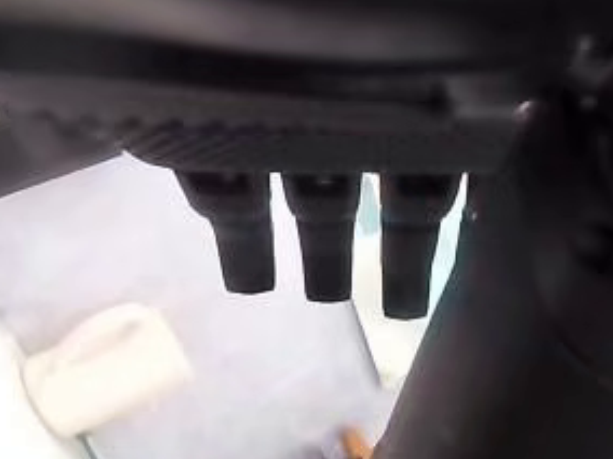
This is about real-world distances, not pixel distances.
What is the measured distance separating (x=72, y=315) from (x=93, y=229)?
83mm

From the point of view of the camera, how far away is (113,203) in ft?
2.001

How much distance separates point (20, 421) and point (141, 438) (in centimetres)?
16.3

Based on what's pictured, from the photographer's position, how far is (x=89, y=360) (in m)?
0.570

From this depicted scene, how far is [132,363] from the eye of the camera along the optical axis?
56.9 cm

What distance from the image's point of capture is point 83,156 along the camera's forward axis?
1.700 feet

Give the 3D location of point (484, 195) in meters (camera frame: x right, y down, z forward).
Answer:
(0.018, -0.003, 0.064)

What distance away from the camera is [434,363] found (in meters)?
0.068

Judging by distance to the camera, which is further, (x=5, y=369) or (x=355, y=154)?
(x=5, y=369)

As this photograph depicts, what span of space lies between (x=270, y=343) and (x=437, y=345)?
632 mm

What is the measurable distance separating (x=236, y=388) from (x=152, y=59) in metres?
0.663

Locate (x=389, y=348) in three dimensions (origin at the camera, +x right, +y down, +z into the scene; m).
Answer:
(0.096, 0.136, 0.733)

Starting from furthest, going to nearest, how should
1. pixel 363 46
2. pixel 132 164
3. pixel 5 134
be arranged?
pixel 132 164 > pixel 5 134 > pixel 363 46

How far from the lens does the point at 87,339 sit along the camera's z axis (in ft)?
2.006

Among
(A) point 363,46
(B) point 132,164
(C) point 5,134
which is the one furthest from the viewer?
(B) point 132,164

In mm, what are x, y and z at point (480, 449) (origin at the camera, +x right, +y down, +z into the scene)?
(17, 22, 61)

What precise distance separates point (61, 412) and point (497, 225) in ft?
1.873

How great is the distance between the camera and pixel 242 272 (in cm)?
14.7

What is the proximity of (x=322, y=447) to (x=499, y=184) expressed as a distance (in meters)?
0.728

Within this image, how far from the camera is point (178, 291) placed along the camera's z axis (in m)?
0.646

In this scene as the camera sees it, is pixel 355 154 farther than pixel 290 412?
No

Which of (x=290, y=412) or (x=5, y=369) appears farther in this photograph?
(x=290, y=412)

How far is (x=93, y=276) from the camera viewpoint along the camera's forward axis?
0.619m
